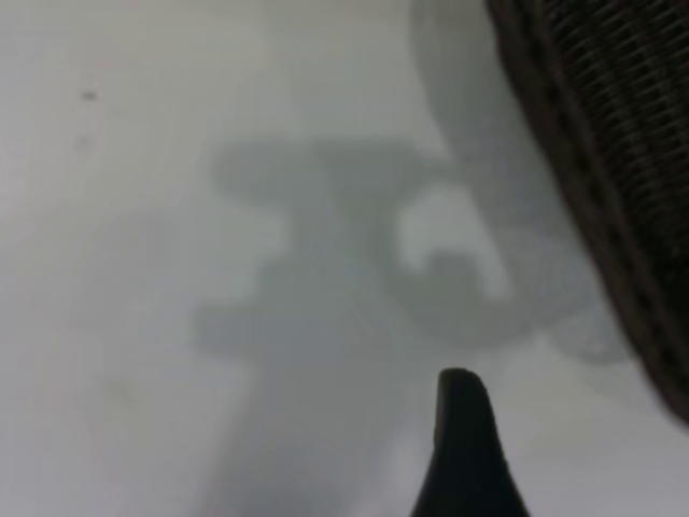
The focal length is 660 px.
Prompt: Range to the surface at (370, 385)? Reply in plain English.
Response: The distance from the camera to the surface at (370, 385) comes out to 31.7cm.

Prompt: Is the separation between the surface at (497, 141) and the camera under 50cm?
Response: yep

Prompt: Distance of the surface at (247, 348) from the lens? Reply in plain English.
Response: The z-distance from the camera to the surface at (247, 348) is 31.4cm.

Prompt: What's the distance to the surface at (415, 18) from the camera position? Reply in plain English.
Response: The camera depth at the surface at (415, 18) is 30.5cm.

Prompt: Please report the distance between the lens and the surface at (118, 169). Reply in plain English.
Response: Relative to the camera, the surface at (118, 169) sits at a depth of 30.6cm.

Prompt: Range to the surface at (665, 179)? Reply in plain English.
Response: Seen from the camera, the surface at (665, 179) lies at a depth of 30.7cm.

